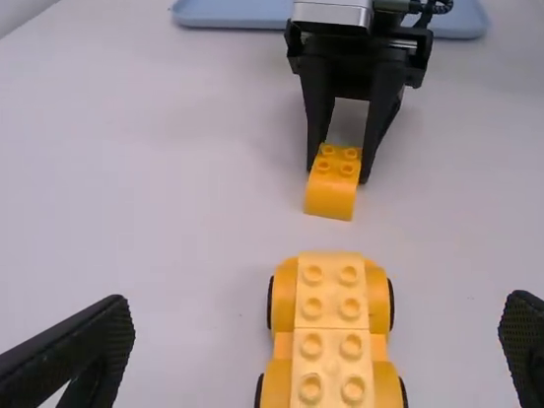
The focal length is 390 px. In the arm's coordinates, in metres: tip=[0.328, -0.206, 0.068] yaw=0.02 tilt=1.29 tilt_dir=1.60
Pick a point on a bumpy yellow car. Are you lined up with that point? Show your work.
Bumpy yellow car: pixel (330, 299)
Going straight down, the gripper lands at: (326, 404)
Offset right in the picture ≈ 0.003 m
Offset up in the picture ≈ 0.042 m
Picture right, in the arm's axes = (cos(yaw), sin(yaw)) = (cos(0.02), sin(0.02)) = (1.000, 0.020)
Picture up, in the arm's axes = (-sin(yaw), cos(yaw)) = (-0.020, 1.000)
Move = offset right × picture right + offset up × picture up = 0.003 × (1.000, 0.020) + 0.042 × (-0.020, 1.000) = (0.002, 0.042) m
Target = tip + move = (0.328, -0.206) + (0.002, 0.042) = (0.330, -0.164) m
Distance to move = √(0.002² + 0.042²) = 0.042 m
Lined up (within 0.02 m)? 0.042 ≥ 0.02, so no
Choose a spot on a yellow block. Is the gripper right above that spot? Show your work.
Yellow block: pixel (334, 175)
Going straight down, the gripper lands at: (326, 404)
Offset right in the picture ≈ 0.008 m
Offset up in the picture ≈ 0.138 m
Picture right, in the arm's axes = (cos(yaw), sin(yaw)) = (cos(0.02), sin(0.02)) = (1.000, 0.020)
Picture up, in the arm's axes = (-sin(yaw), cos(yaw)) = (-0.020, 1.000)
Move = offset right × picture right + offset up × picture up = 0.008 × (1.000, 0.020) + 0.138 × (-0.020, 1.000) = (0.005, 0.138) m
Target = tip + move = (0.328, -0.206) + (0.005, 0.138) = (0.333, -0.068) m
Distance to move = √(0.005² + 0.138²) = 0.138 m
Lined up (within 0.02 m)? 0.138 ≥ 0.02, so no
